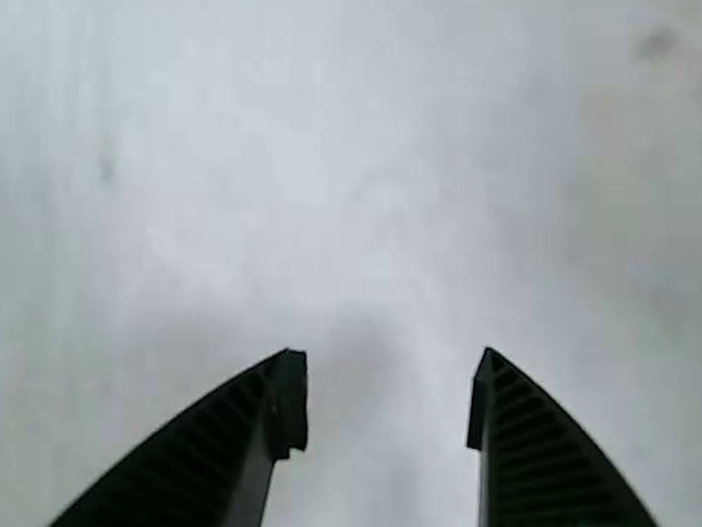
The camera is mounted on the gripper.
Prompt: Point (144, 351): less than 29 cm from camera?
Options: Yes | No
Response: Yes

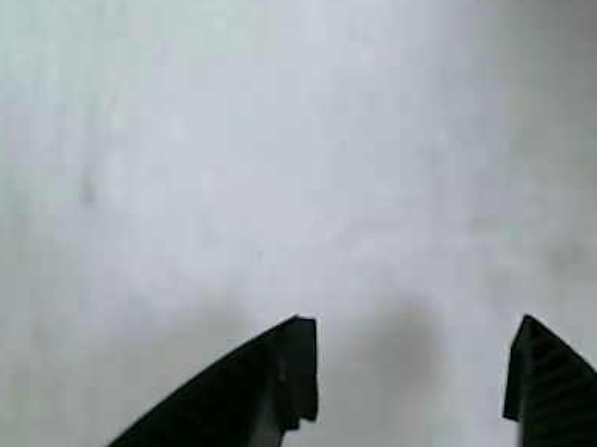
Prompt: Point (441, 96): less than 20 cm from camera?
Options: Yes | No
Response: Yes

